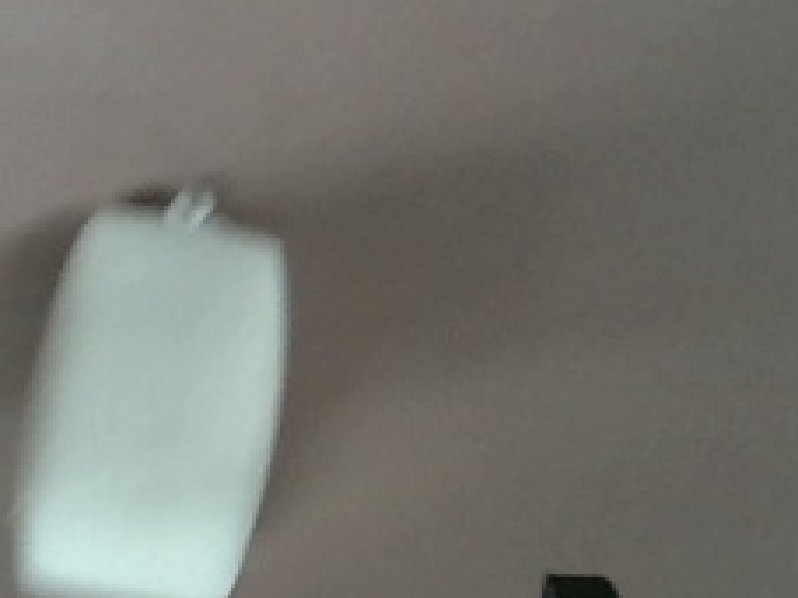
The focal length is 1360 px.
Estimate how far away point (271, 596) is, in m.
0.249
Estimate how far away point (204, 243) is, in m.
0.221
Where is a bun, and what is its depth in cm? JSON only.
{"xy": [152, 410], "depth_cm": 20.8}
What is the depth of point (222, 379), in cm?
20.9
